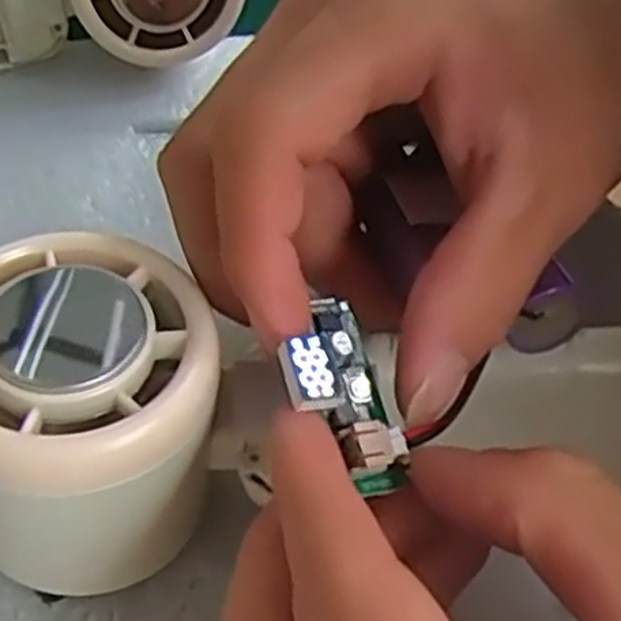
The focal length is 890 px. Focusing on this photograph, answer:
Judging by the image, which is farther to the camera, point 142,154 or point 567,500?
point 142,154

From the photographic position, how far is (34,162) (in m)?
0.268

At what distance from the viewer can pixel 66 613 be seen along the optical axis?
182 mm

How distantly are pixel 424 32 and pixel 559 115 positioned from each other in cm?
3.3

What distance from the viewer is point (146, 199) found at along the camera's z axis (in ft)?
0.857

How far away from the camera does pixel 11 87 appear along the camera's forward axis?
29.2cm

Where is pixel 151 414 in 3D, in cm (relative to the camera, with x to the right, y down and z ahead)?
(-2.7, 1.8, 15.2)

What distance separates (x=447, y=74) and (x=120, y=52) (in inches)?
5.92

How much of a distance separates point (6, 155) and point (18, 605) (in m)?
0.146

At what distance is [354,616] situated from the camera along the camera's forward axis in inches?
4.62

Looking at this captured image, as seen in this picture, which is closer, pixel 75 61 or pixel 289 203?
pixel 289 203

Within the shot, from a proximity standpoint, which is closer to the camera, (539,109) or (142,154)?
(539,109)

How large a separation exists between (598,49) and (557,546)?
0.100 metres

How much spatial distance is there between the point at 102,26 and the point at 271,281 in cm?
15.8

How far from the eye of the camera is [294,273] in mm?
157

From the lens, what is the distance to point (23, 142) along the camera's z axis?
274 millimetres

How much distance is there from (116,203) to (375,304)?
9.7cm

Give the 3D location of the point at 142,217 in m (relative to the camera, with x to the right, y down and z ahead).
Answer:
(-0.049, -0.027, 0.256)

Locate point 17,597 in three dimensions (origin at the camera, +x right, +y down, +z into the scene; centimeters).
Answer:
(-6.2, 6.0, 18.3)

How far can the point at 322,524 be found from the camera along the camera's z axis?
132 mm

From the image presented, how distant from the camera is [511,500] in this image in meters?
0.138

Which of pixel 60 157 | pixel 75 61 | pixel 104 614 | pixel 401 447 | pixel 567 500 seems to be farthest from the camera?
pixel 75 61

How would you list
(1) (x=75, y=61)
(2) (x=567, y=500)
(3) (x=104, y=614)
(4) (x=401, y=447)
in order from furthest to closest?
(1) (x=75, y=61), (3) (x=104, y=614), (4) (x=401, y=447), (2) (x=567, y=500)
